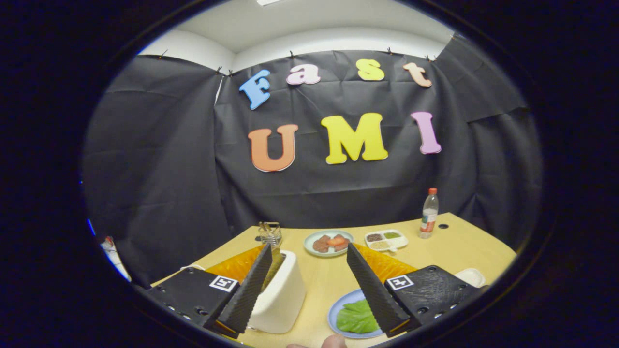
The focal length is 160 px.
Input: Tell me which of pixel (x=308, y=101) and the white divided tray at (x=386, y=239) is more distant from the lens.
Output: pixel (x=308, y=101)
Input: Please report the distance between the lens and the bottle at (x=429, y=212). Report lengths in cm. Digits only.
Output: 46.1
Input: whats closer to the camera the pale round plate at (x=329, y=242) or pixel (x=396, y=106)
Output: pale round plate at (x=329, y=242)
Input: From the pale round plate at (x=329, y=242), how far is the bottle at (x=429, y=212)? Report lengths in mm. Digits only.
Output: 423
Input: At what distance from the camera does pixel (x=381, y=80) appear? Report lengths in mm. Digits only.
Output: 813
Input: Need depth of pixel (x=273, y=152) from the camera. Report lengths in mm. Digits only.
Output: 922
